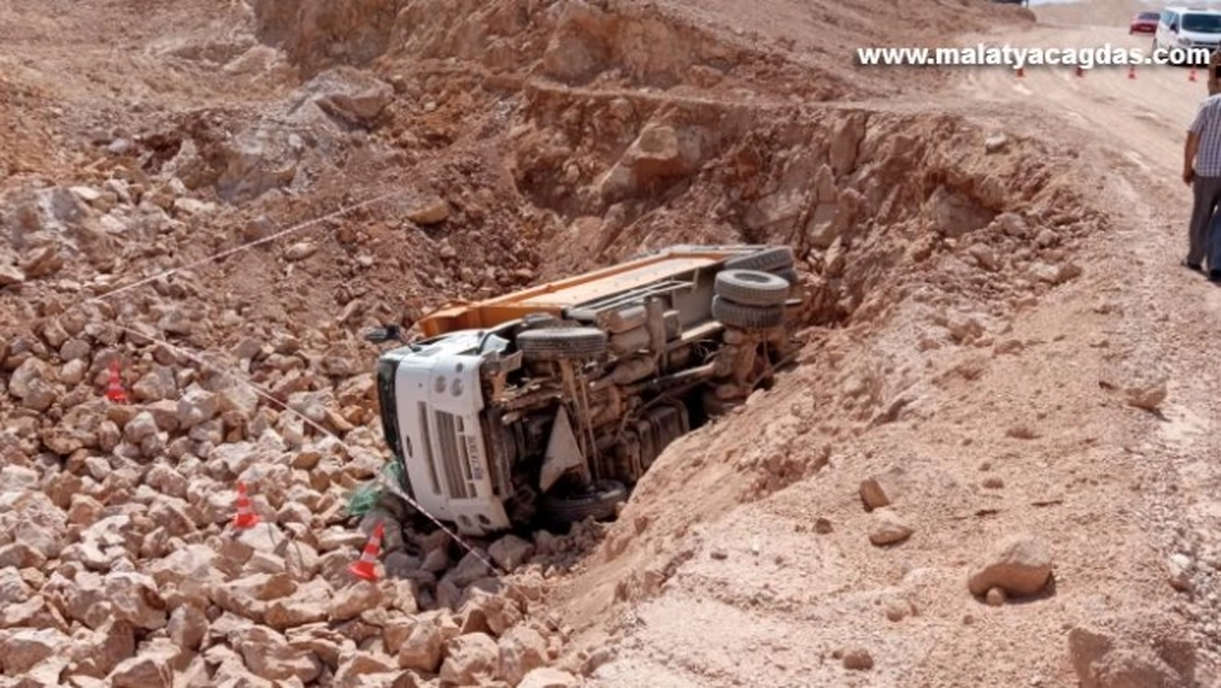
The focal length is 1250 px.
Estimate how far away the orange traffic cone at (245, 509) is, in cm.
1020.3
